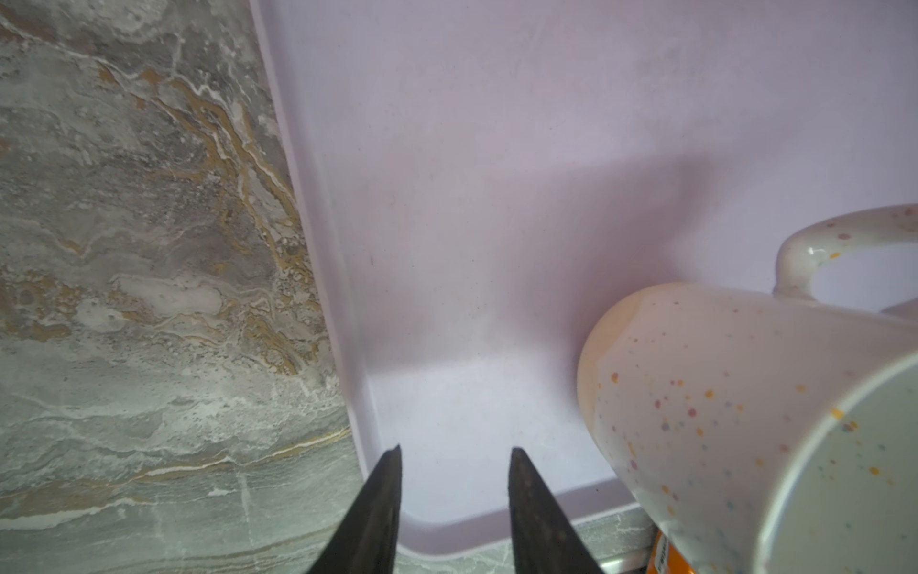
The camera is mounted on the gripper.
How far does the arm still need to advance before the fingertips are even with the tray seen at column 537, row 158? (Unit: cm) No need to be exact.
Around 9 centimeters.
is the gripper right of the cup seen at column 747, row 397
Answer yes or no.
No.
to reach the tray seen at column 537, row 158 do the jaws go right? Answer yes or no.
Yes.
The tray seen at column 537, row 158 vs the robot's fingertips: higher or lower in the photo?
Higher.
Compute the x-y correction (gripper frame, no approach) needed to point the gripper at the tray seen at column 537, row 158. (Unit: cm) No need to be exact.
4 centimeters to the right, then 7 centimeters up.
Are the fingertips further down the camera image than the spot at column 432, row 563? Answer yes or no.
No.
